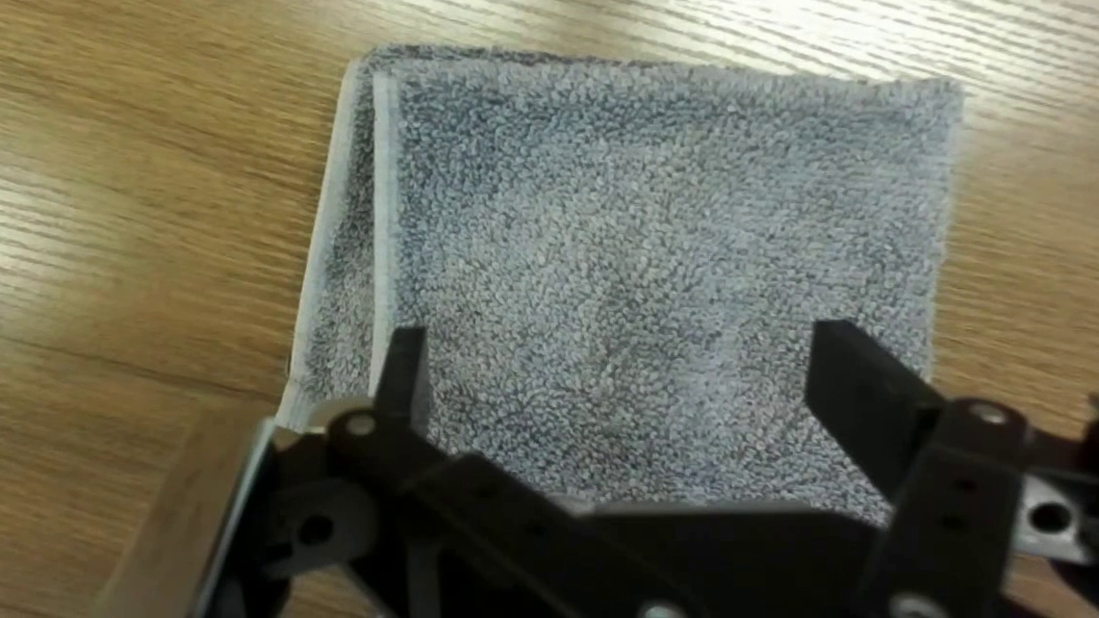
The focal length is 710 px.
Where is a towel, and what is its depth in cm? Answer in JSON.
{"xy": [638, 212], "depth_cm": 22.2}
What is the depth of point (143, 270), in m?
0.241
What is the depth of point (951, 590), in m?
0.072
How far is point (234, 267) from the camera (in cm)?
23.9
